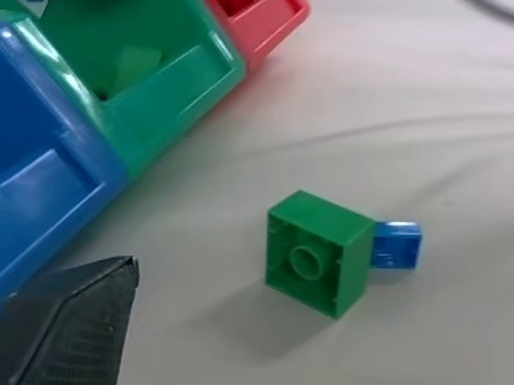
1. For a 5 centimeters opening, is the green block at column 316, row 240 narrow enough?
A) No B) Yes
B)
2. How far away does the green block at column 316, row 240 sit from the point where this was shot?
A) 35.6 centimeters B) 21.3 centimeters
B)
